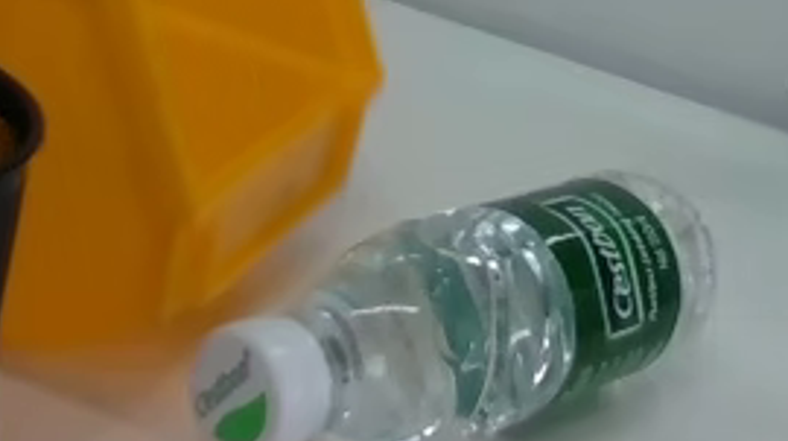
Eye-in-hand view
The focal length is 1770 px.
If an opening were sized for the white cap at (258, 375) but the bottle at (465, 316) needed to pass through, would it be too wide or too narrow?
too narrow
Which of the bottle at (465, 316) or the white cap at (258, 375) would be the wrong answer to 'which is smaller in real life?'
the bottle
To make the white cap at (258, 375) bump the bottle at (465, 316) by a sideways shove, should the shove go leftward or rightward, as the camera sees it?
rightward
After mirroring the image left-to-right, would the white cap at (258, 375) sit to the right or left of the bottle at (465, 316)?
right
